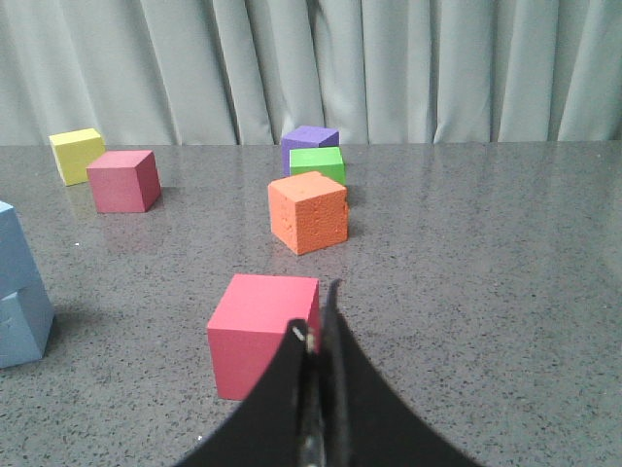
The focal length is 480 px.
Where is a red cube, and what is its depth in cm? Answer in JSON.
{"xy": [123, 179], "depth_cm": 57.1}
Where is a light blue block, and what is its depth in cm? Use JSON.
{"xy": [26, 311], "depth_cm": 35.5}
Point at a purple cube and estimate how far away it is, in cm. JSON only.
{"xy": [305, 136], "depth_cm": 64.4}
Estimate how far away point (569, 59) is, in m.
0.705
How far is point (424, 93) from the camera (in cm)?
74.6
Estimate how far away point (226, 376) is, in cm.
31.1
